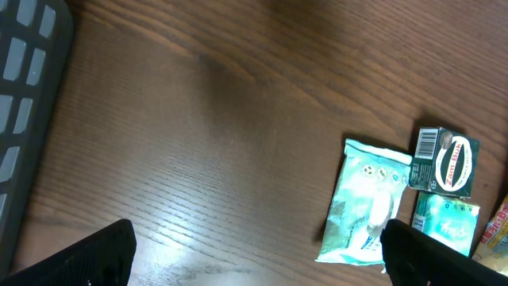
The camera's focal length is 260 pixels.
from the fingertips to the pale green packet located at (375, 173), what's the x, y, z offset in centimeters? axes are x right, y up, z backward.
(11.4, 0.5, -15.0)
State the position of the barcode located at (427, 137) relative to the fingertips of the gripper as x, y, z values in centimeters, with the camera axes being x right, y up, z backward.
(17.5, 4.0, -16.4)
